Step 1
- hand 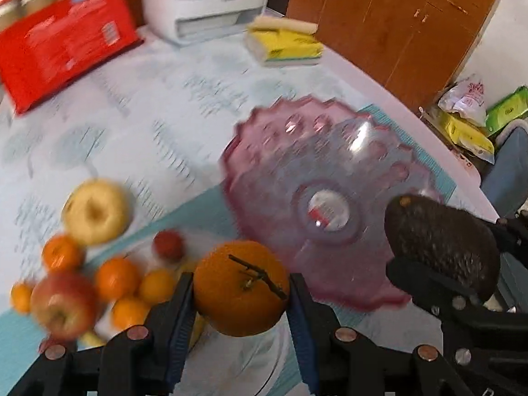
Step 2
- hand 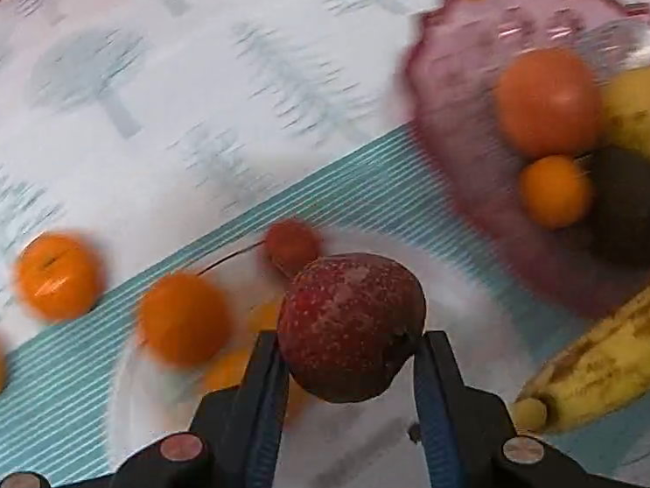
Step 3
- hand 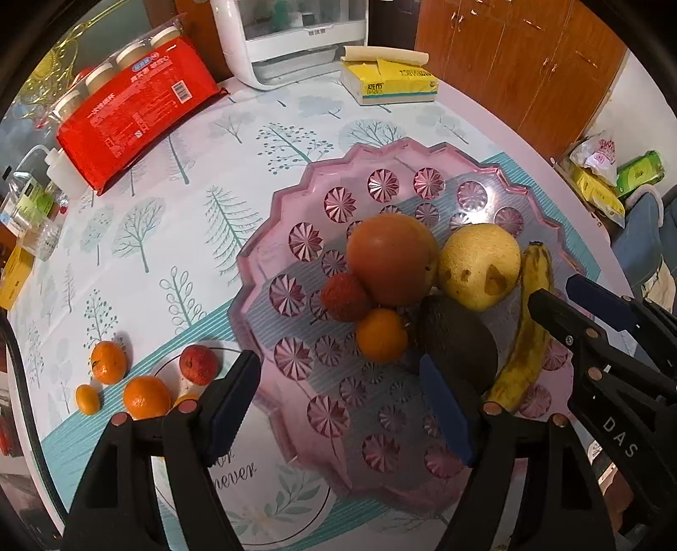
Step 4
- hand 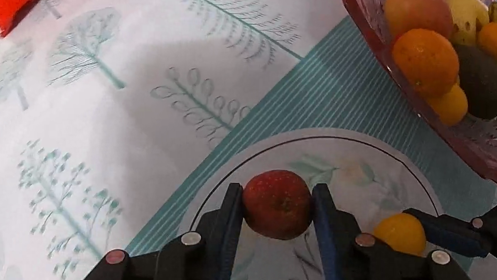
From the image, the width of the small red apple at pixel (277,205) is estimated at 30mm.
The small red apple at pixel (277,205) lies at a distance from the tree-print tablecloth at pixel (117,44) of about 192mm.
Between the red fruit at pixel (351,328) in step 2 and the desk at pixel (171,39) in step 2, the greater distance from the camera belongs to the desk.
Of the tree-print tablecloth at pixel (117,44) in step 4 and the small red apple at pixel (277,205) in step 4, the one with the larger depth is the tree-print tablecloth.
